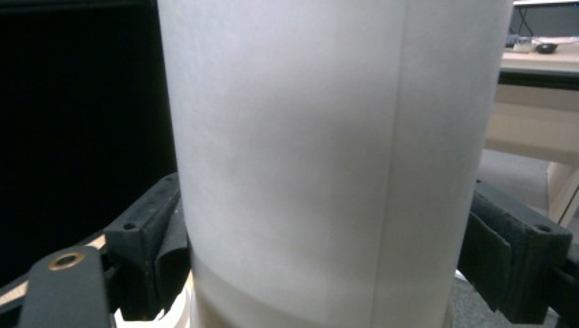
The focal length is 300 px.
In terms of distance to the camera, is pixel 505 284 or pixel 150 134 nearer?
pixel 505 284

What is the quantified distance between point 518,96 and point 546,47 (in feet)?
2.06

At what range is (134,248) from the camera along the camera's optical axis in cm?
6.3

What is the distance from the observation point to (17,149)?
0.78m

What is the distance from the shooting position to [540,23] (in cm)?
203.4

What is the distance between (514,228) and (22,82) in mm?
1064

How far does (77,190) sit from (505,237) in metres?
1.09

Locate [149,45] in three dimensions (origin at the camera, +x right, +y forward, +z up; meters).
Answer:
(-0.497, 1.053, 0.421)

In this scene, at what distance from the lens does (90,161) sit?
927mm

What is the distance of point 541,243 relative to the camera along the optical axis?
0.06 metres

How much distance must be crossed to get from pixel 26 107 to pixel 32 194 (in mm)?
238

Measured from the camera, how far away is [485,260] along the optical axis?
0.07m

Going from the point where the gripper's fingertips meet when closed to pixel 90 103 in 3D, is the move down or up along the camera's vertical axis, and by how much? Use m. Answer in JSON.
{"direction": "up", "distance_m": 0.194}

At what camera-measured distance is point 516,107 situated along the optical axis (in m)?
1.25

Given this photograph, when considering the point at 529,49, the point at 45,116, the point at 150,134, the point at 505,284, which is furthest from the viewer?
the point at 529,49

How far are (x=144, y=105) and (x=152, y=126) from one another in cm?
7.7

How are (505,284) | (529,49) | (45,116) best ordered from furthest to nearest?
(529,49) → (45,116) → (505,284)

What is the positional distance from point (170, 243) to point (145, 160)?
1114 millimetres

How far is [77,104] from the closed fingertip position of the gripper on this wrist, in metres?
1.02

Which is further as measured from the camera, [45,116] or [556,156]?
[556,156]

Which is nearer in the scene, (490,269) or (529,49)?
(490,269)

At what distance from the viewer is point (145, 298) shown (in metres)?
0.07

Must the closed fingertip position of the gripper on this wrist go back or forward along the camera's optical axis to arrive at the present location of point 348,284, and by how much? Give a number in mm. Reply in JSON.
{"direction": "back", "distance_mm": 54}

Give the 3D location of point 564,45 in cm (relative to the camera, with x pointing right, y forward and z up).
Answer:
(155.8, 167.1, 66.7)

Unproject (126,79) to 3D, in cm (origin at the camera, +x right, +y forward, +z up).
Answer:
(-54.8, 99.4, 28.2)

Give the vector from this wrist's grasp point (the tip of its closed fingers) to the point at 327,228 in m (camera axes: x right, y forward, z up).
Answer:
(-0.002, -0.059, -0.005)

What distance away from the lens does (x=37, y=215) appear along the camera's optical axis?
0.83m
